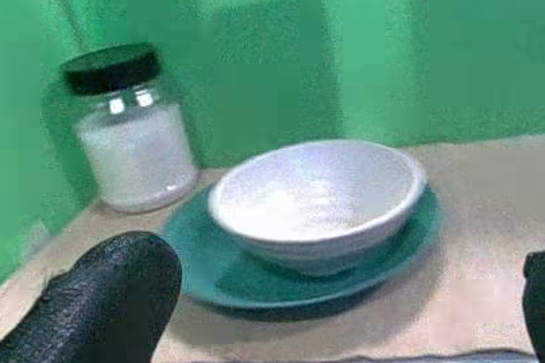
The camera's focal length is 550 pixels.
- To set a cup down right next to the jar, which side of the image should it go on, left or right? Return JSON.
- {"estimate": "left"}
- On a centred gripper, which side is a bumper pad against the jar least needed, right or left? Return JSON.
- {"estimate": "right"}
